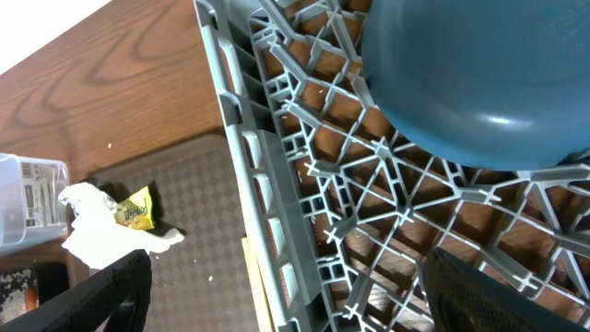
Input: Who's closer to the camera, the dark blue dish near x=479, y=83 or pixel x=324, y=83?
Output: The dark blue dish near x=479, y=83
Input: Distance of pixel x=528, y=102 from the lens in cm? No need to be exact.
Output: 17 cm
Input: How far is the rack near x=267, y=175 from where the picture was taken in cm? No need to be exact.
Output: 27 cm
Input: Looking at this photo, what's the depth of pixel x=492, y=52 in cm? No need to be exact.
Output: 18 cm
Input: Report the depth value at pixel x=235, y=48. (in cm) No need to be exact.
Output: 30 cm
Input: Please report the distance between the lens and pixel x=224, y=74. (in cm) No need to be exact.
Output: 25 cm
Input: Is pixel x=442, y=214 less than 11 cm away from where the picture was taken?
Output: No
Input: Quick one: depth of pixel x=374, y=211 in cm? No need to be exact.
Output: 29 cm
